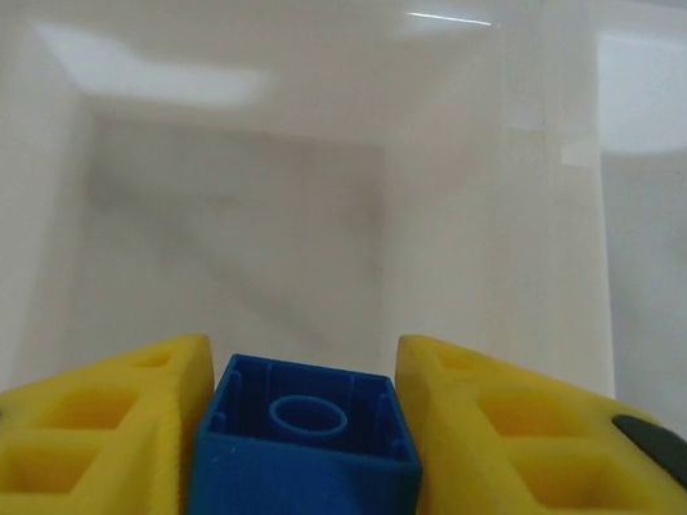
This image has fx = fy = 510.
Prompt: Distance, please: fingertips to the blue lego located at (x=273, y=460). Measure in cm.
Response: Distance is 2.9 centimetres.

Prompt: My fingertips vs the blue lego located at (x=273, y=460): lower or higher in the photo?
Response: In the photo, the fingertips appear higher than the blue lego located at (x=273, y=460).

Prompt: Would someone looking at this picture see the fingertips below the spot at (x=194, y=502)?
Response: No.

